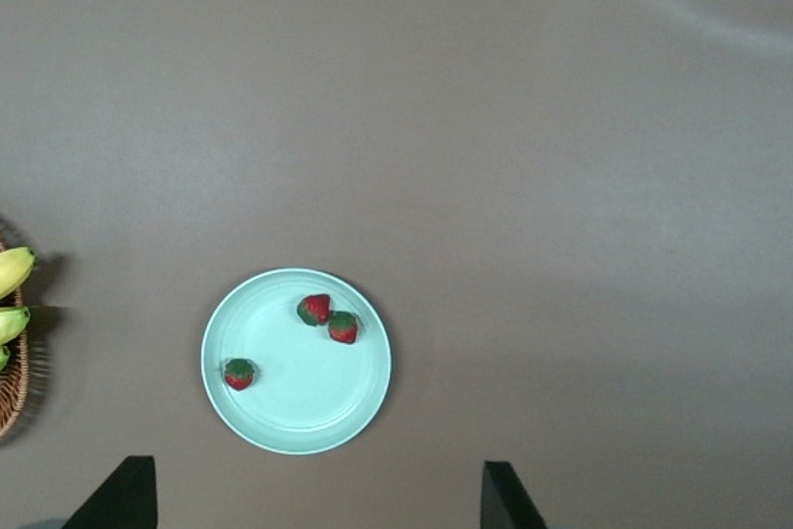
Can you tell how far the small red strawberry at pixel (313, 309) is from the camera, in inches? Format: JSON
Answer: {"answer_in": 22.5}
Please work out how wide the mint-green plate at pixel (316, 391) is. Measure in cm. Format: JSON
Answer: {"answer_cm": 19.9}
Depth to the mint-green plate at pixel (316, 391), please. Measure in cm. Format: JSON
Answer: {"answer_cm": 60.1}
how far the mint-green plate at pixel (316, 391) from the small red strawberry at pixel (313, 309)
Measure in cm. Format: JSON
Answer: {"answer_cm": 9.4}
